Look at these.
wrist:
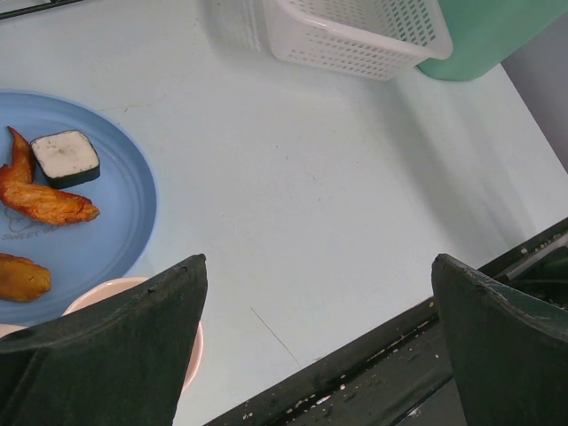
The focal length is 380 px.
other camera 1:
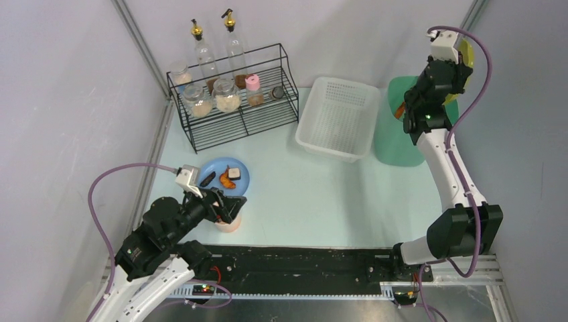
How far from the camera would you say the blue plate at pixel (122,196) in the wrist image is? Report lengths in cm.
about 36.4 cm

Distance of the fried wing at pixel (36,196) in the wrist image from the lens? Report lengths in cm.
about 31.9 cm

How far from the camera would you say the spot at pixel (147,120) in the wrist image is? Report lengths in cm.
about 41.0 cm

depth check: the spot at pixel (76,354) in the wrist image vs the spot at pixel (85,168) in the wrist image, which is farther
the spot at pixel (85,168) in the wrist image

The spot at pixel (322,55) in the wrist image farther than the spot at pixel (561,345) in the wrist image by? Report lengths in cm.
about 42.4 cm

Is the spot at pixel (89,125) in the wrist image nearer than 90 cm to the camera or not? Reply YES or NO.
YES

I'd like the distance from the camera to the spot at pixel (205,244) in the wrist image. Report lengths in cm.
about 38.2 cm

